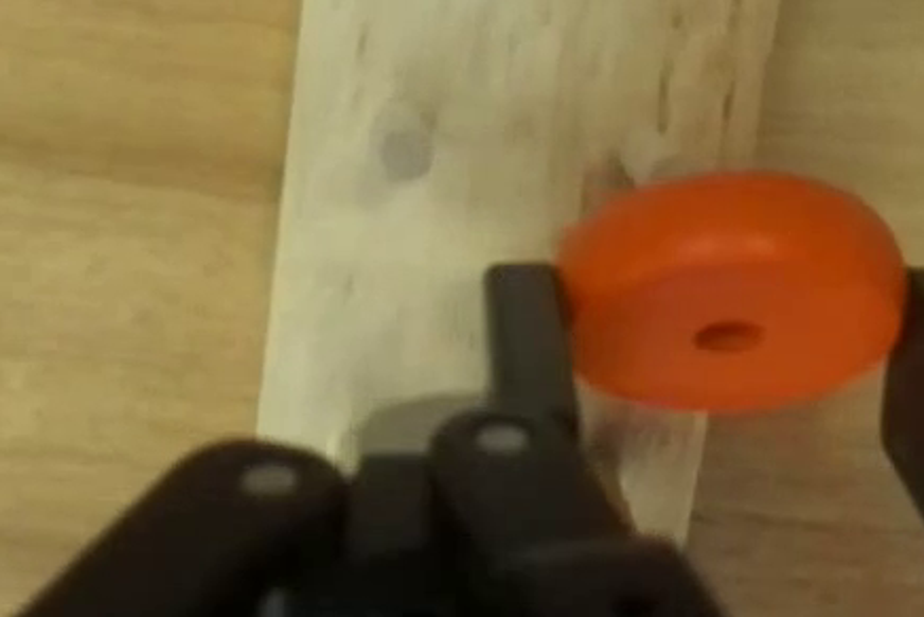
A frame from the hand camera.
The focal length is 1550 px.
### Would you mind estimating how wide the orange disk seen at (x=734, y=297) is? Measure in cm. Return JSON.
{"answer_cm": 3.3}

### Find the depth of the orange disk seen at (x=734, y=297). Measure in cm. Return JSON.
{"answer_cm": 15.3}

